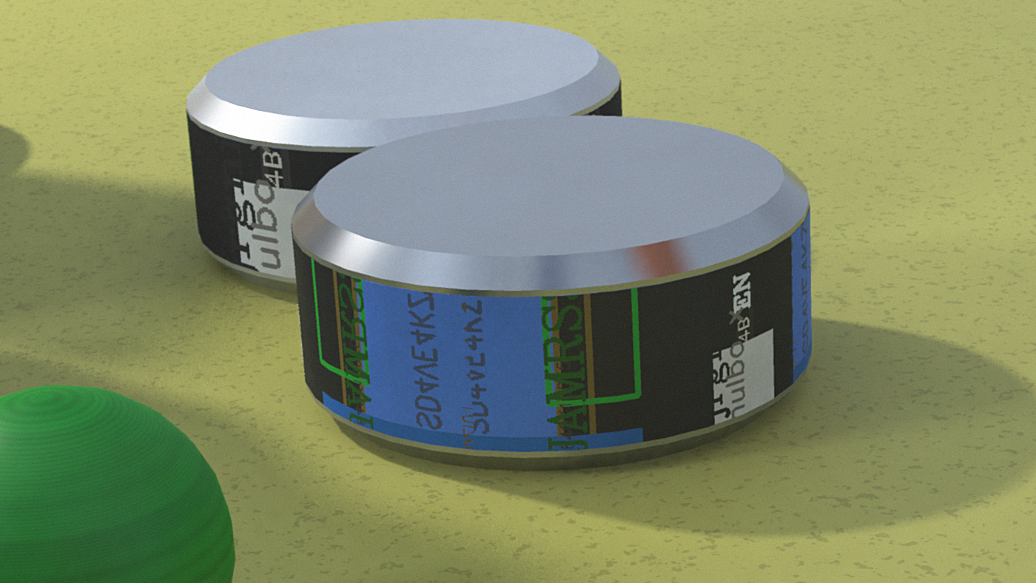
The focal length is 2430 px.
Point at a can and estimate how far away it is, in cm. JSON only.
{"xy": [554, 291], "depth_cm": 35.9}
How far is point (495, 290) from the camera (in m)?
0.360
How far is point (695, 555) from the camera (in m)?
0.343
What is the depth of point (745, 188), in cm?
38.8
